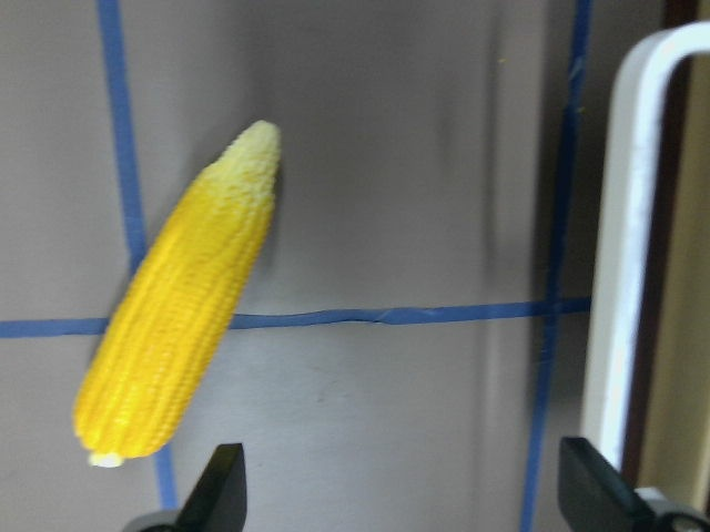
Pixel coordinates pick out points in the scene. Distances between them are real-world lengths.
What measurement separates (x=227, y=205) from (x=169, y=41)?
87 millimetres

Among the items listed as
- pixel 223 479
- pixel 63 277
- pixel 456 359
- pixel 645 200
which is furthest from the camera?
pixel 456 359

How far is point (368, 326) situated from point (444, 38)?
163mm

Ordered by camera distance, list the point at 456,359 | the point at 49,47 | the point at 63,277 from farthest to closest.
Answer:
the point at 456,359
the point at 63,277
the point at 49,47

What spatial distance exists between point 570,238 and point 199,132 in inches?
8.57

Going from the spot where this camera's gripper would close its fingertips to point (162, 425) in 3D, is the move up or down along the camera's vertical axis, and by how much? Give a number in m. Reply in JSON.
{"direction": "down", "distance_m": 0.024}

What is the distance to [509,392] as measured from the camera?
33.0cm

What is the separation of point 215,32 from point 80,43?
0.065m

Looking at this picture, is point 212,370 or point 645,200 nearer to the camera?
point 645,200

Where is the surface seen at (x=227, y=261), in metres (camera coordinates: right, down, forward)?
(-0.063, -0.003, 0.248)

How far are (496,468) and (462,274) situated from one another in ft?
0.465

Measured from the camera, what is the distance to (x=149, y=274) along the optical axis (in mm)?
255

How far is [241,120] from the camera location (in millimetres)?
266

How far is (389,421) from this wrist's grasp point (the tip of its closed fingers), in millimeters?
172

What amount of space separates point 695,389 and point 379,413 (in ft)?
0.574

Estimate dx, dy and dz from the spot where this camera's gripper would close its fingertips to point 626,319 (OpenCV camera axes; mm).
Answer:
(92, -37, 41)

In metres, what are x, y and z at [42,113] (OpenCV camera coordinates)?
(-0.157, -0.077, 0.256)

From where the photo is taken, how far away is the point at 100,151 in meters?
0.264

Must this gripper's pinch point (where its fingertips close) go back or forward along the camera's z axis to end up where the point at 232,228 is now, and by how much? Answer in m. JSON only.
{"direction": "forward", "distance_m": 0.087}

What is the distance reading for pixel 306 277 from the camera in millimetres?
294

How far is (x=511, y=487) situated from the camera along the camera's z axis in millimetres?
352

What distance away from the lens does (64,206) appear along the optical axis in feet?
0.885

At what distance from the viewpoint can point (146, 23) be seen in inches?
9.80

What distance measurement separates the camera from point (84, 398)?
0.268m

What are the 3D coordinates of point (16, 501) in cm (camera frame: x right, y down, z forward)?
(-21.2, 14.5, 31.6)

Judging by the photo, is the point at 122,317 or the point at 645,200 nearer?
the point at 645,200

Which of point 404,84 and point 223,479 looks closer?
point 223,479
